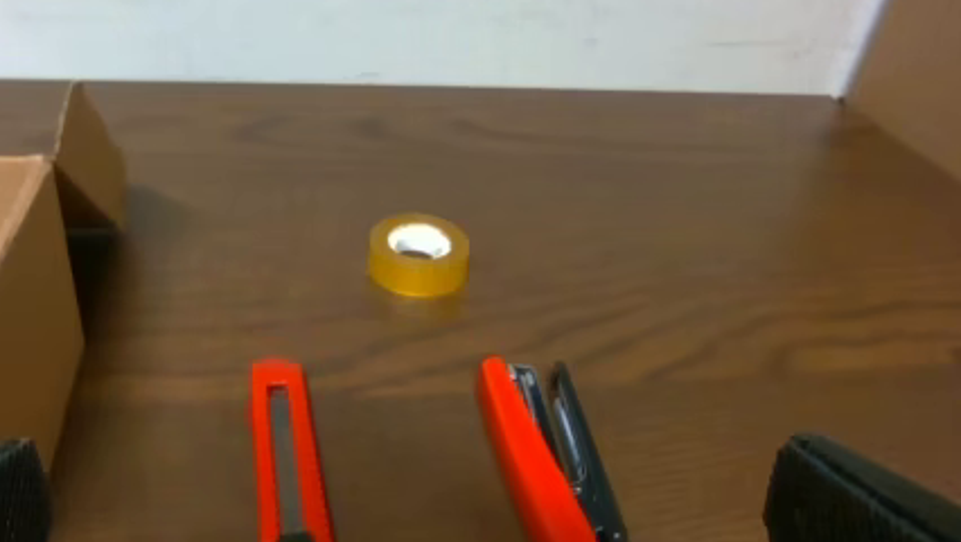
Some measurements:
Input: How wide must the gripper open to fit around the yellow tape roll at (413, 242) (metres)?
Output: 0.053 m
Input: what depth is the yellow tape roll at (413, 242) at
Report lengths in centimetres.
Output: 41.7 cm
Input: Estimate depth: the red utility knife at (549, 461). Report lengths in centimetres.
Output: 28.1 cm
